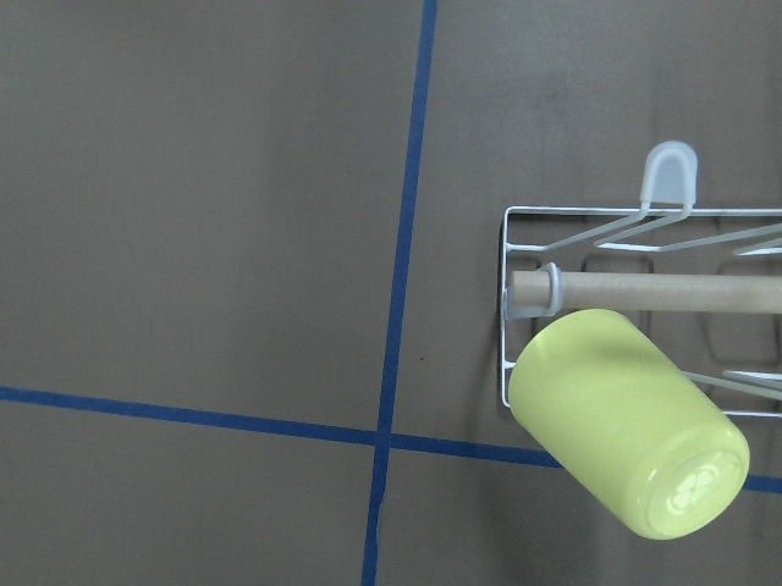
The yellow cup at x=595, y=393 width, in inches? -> 2.5 inches
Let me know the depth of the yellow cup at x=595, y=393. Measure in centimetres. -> 23.3 centimetres
